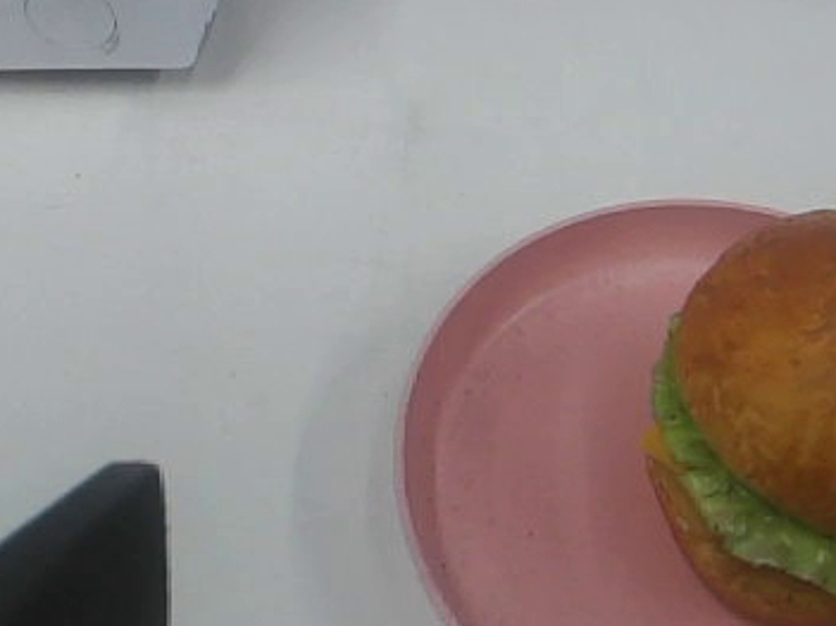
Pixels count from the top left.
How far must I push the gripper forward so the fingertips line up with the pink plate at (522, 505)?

About 232 millimetres, forward only.

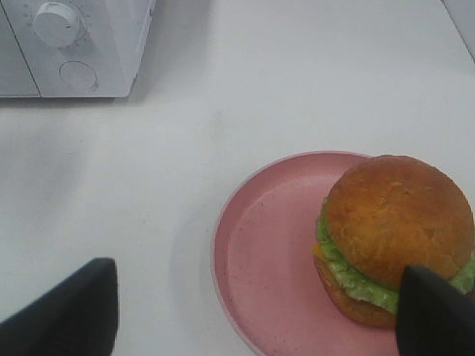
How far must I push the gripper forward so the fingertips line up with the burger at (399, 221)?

About 178 millimetres, forward only.

